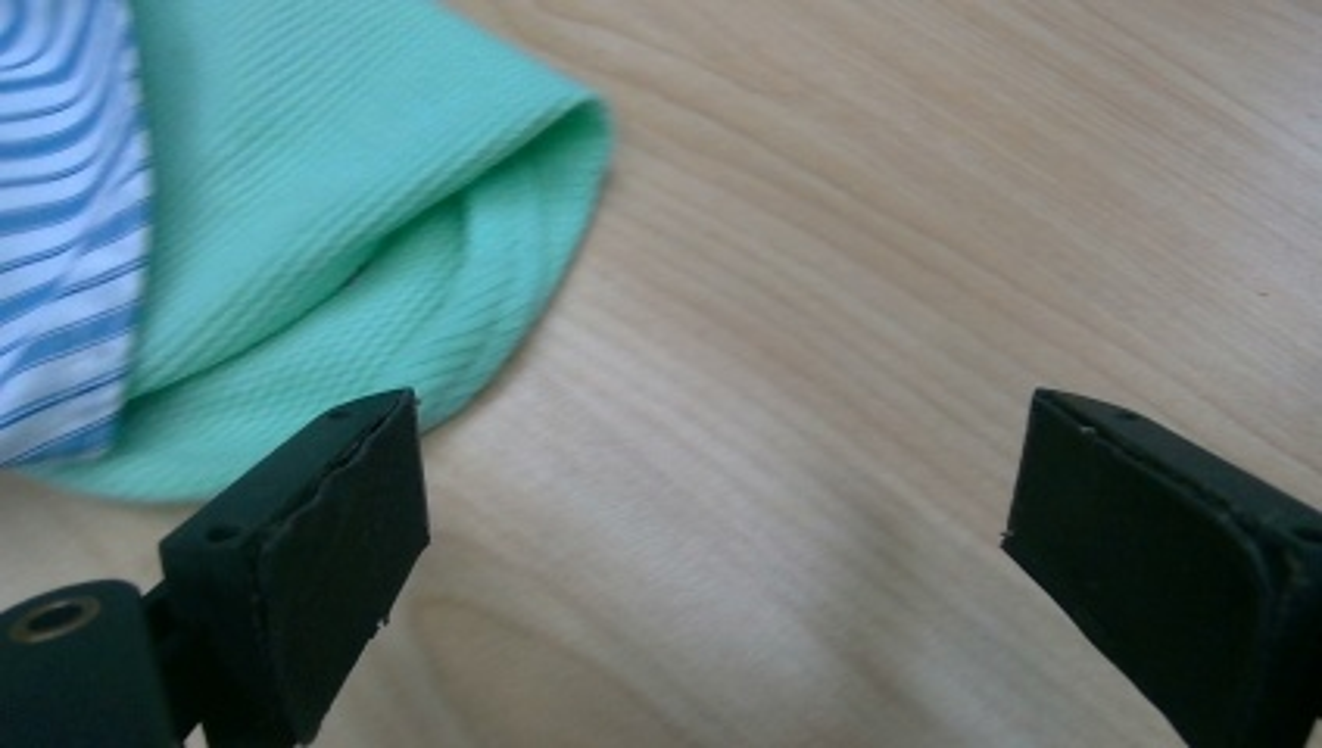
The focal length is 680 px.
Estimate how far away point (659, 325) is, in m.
0.14
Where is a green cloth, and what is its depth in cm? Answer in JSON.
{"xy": [378, 154], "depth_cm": 12.8}
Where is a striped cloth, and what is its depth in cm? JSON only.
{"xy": [76, 191], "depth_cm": 12.2}
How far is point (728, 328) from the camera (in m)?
0.14
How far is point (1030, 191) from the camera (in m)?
0.15
